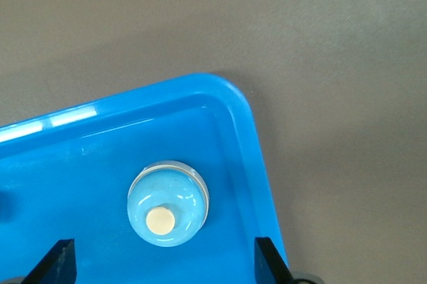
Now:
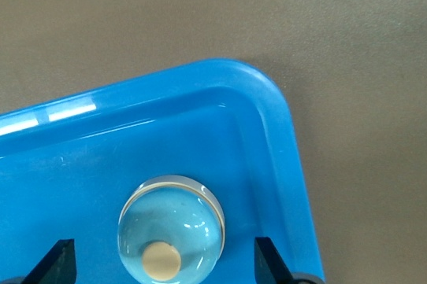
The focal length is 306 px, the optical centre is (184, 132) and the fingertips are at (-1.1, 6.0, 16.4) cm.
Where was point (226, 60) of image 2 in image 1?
[205, 74]
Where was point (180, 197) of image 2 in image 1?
[173, 176]
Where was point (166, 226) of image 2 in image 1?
[163, 196]
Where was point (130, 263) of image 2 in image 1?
[137, 225]
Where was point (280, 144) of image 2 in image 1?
[245, 135]
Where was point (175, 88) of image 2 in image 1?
[168, 95]
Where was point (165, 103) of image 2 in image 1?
[161, 106]
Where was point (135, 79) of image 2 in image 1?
[138, 89]
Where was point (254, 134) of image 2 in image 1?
[228, 128]
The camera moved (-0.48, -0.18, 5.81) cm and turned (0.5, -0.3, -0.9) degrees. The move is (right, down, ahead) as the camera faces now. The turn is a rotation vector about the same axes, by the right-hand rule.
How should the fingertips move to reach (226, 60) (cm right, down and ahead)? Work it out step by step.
In image 1: (205, 74)
Lens distortion: small
With the camera's turn undone = (205, 74) rotated by (-0.5, 0.3, 0.9) degrees = (207, 77)
Shift in x = 207 - 226 = -19 px
Pixels from centre = 207 - 184 = 23 px
Depth = (focal length · move right - pixels from centre · move ahead) / shift = (306 · (-0.48) - 23 · 5.81) / (-19) = (-146.88 - 133.63) / (-19) = -280.51 / (-19) = 14.8 cm
Right of the camera = (x - centre x) · depth / focal length = (226 - 184) · 14.8 / 306 = 2.0 cm
Down from the camera = (y - centre y) · depth / focal length = (60 - 132) · 14.8 / 306 = -3.5 cm
Offset = (right, down, depth) - fingertips = (2.0, -3.5, 14.8) - (-1.1, 6.0, 16.4) = (3.1, -9.5, -1.6) cm
Between the fingers? no
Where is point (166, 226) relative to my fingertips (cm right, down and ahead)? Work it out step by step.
In image 1: (163, 196)
Lens distortion: small
With the camera's turn undone = (163, 196) rotated by (-0.5, 0.3, 0.9) degrees = (164, 198)
Shift in y = 198 - 226 = -28 px
Pixels from centre = 198 - 132 = 66 px
Depth = (focal length · move down - pixels from centre · move ahead) / shift = (306 · (-0.18) - 66 · 5.81) / (-28) = (-55.08 - 383.46) / (-28) = -438.54 / (-28) = 15.7 cm
Right of the camera = (x - centre x) · depth / focal length = (166 - 184) · 15.7 / 306 = -0.9 cm
Down from the camera = (y - centre y) · depth / focal length = (226 - 132) · 15.7 / 306 = 4.8 cm
Offset = (right, down, depth) - fingertips = (-0.9, 4.8, 15.7) - (-1.1, 6.0, 16.4) = (0.2, -1.2, -0.7) cm
Between the fingers? maybe
